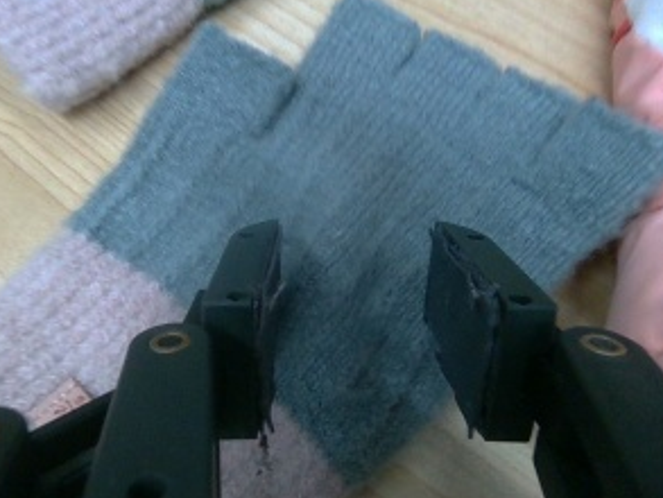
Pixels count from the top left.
the point at (363, 118)–the point at (139, 211) distance (inches)	2.4
the point at (21, 5) observed depth (inches)	4.7
the point at (139, 211) compared to the point at (290, 297), nearer	point at (290, 297)
the point at (412, 139)/the point at (408, 39) farther from lens	point at (408, 39)
